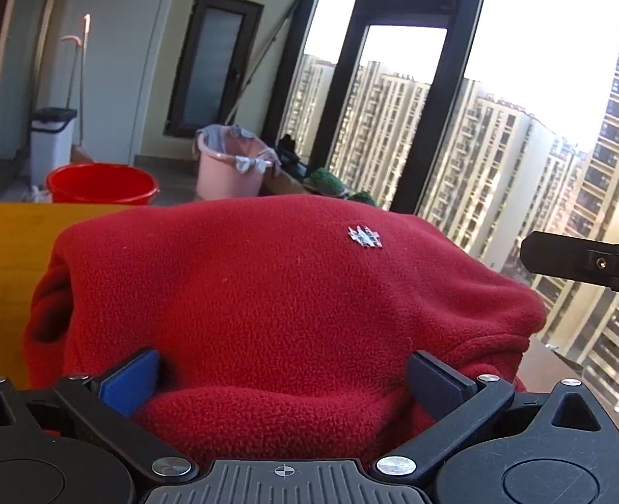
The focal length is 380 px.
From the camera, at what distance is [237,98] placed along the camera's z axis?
2.345m

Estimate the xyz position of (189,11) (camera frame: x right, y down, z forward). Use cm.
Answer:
(-71.1, -150.1, 193.7)

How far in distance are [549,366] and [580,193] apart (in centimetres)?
85.2

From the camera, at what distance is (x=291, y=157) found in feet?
7.349

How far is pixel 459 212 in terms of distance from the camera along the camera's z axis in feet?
4.353

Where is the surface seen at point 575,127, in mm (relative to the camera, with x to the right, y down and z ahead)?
(825, -382, 913)

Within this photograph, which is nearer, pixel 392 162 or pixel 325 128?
pixel 392 162

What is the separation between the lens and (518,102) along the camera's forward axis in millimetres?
1075

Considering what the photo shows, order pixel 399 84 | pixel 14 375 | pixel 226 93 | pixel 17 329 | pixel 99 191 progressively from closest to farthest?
pixel 14 375
pixel 17 329
pixel 99 191
pixel 399 84
pixel 226 93

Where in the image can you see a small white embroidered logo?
(365, 236)

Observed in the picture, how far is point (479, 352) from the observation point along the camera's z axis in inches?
5.59

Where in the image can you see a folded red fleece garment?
[281, 294]

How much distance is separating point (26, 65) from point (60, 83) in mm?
266

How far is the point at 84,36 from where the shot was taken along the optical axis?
1507mm

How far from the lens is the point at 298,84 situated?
233.0cm

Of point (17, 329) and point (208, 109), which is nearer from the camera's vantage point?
point (17, 329)

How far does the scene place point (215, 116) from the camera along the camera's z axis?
7.817 feet

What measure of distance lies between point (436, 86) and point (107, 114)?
1.861 meters

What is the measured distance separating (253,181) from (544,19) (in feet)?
5.179
